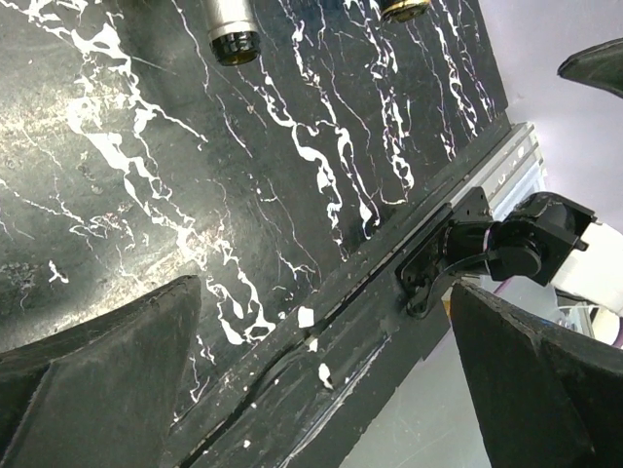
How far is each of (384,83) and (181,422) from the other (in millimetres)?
370

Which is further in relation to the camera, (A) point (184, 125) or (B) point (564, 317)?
(B) point (564, 317)

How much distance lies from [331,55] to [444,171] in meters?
0.206

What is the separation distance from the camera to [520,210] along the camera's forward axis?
416mm

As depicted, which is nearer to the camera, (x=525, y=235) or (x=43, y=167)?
(x=43, y=167)

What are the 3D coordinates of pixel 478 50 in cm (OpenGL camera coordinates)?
(22.9, 25.1, -56.5)

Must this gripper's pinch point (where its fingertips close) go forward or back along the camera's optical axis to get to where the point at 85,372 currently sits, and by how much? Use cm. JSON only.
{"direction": "back", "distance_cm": 6.7}

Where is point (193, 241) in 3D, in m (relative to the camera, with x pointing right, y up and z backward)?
(-0.086, -0.005, -0.313)

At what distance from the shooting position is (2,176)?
0.244 meters

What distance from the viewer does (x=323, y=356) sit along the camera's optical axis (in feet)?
1.286

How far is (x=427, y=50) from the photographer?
492mm

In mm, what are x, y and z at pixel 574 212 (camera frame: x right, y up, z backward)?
(259, 21, -400)

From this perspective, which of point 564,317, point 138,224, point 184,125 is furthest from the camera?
point 564,317

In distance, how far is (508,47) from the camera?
1.950 feet

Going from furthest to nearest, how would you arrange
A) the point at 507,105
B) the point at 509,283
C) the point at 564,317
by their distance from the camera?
1. the point at 564,317
2. the point at 507,105
3. the point at 509,283

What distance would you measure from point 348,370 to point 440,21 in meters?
0.425

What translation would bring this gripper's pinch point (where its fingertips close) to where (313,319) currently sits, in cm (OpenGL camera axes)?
(-0.2, -5.9, -23.7)

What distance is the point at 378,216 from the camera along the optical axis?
0.436 metres

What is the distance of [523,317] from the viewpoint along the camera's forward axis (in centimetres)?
10.2

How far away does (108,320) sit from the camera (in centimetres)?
10.4

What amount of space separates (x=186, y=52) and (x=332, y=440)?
13.92 inches

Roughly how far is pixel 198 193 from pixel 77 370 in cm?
24.6

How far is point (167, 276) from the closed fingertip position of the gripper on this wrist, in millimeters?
186

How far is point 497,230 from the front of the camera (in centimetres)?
42.2

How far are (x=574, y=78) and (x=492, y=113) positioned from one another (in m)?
0.419

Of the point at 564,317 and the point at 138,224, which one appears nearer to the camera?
the point at 138,224

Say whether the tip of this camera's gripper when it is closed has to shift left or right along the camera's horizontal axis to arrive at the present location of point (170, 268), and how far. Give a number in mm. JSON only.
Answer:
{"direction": "left", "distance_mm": 104}
